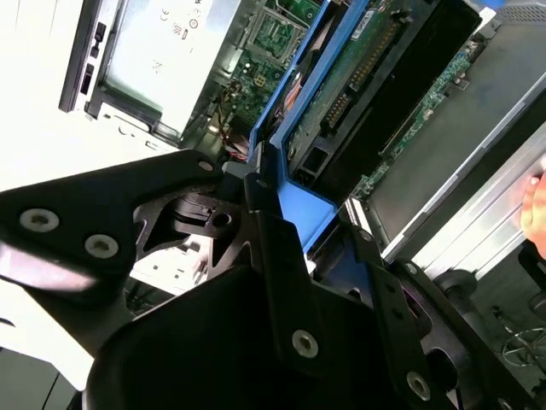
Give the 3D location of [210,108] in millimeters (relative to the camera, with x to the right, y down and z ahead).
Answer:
(-78, -121, 428)

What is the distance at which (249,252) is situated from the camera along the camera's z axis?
3.65 inches

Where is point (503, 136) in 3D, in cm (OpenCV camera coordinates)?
(19.6, -5.7, 28.2)

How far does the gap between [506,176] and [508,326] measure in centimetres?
159.6

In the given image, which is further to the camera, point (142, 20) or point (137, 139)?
point (137, 139)

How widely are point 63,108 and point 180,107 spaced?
0.320ft

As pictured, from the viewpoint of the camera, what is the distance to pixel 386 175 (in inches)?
18.24

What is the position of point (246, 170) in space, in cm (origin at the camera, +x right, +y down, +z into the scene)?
(-1.0, -1.3, 13.1)

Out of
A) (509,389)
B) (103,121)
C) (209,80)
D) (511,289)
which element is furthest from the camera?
(511,289)

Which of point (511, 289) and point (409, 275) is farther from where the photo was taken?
point (511, 289)

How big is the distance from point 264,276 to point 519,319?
2.058 meters

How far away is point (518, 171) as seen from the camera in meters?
0.478

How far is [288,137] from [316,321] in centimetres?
10.5

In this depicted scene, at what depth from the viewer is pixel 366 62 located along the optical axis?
0.121 metres

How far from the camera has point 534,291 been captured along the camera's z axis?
1.562 metres

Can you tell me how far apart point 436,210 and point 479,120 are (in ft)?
0.346

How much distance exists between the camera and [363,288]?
3.94 inches

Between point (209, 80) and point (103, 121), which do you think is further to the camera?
point (209, 80)

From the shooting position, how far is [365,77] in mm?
121

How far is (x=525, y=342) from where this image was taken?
1.593m

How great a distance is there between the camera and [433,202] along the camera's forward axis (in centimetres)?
31.8

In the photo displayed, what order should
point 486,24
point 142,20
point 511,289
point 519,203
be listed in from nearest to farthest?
1. point 142,20
2. point 486,24
3. point 519,203
4. point 511,289

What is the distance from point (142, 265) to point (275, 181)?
0.521 metres
